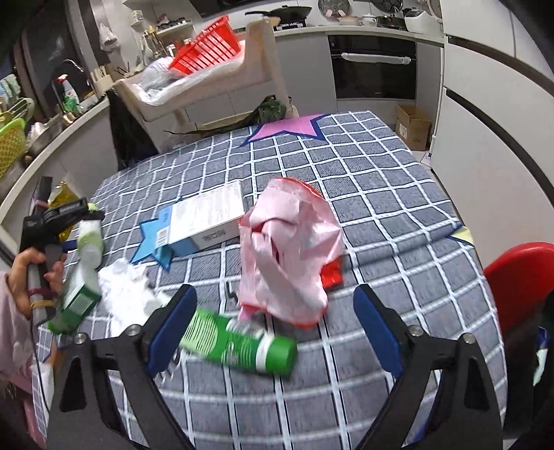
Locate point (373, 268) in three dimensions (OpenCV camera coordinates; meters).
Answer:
(0.091, 0.036, 0.177)

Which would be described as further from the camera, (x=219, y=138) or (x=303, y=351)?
(x=219, y=138)

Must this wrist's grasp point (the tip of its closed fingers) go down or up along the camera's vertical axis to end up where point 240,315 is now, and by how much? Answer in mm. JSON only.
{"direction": "down", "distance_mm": 39}

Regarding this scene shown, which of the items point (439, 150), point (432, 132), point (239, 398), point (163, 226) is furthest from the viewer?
point (432, 132)

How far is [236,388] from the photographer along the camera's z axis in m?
0.134

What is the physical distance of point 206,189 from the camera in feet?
1.002

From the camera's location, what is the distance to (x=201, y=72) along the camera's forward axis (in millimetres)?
325

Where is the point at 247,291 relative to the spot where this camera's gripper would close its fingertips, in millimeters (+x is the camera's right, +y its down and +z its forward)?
(-22, 13, 31)

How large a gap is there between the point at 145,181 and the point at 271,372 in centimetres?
42.0

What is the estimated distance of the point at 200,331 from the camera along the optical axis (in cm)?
16.0

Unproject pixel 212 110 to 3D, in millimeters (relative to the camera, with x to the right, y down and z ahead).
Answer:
(-418, -798, 1240)

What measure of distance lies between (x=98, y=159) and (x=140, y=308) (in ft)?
2.706

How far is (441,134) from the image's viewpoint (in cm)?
74.0

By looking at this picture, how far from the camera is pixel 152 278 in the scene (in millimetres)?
222

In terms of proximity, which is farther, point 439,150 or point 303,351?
point 439,150

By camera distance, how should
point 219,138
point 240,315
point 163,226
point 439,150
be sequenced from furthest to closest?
point 439,150, point 219,138, point 163,226, point 240,315

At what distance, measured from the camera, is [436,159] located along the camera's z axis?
2.799ft

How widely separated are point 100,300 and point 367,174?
0.409m

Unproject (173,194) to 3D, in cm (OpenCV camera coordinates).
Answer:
(-16.6, -5.7, 32.2)

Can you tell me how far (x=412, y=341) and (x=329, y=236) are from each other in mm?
117

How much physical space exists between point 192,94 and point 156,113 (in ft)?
0.332

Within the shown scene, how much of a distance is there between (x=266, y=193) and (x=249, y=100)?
132.4 centimetres

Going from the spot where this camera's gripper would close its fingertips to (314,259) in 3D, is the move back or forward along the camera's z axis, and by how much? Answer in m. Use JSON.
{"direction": "forward", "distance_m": 0.032}

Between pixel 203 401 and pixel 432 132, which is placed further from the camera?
pixel 432 132

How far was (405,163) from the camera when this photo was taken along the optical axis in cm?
25.6

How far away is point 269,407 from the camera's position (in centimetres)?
12.0

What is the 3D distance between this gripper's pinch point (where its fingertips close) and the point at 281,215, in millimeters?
45
